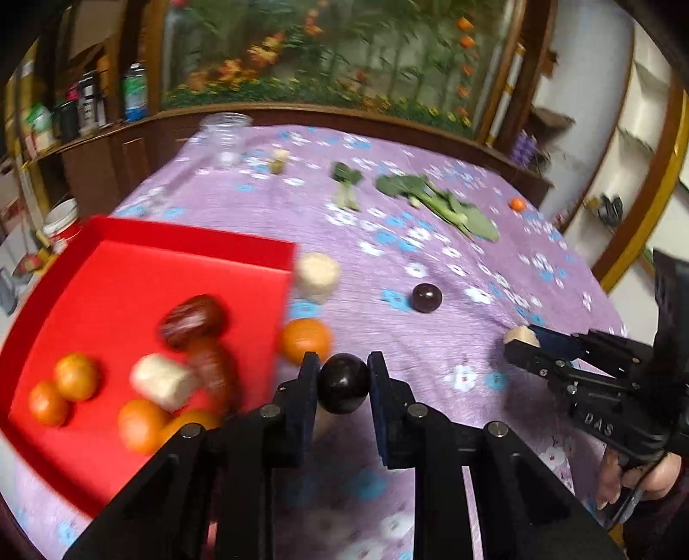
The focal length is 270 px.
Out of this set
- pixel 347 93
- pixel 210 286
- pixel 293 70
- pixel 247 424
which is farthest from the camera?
pixel 347 93

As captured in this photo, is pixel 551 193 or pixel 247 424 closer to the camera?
pixel 247 424

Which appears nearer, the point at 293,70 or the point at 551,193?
the point at 293,70

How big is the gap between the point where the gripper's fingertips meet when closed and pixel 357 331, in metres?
0.07

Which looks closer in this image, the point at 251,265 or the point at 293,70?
the point at 251,265

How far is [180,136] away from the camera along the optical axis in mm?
968

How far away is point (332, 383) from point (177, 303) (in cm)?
15.2

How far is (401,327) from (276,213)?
195mm

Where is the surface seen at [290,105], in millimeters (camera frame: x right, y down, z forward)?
(-251, -862, 1001)

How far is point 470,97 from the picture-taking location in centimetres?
108.8

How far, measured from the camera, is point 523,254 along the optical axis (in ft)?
1.18

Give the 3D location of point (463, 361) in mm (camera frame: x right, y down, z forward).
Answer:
(101, 60, 200)

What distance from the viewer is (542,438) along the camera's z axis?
0.15 metres

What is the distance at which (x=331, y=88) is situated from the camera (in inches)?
40.31

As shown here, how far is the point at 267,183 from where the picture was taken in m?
0.35

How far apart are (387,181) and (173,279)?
34.6 cm

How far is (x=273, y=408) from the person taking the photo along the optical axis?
80 millimetres

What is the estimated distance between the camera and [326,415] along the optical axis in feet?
0.51

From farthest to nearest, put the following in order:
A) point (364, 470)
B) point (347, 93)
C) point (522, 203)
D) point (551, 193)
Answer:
1. point (551, 193)
2. point (347, 93)
3. point (522, 203)
4. point (364, 470)

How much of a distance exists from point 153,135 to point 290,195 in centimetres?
125.4

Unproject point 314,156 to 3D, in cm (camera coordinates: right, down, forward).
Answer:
(-5.6, -25.6, 45.8)

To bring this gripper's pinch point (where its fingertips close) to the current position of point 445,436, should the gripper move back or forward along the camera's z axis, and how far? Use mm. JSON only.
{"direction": "back", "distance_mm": 66}

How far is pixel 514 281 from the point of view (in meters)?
0.30

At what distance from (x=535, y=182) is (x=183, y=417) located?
1882 millimetres

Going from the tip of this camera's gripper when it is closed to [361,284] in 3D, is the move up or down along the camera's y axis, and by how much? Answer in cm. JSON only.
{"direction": "up", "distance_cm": 4.0}

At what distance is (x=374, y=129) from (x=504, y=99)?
932mm

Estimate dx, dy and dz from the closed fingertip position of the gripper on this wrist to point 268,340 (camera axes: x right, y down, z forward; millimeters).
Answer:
(-54, 1, 52)
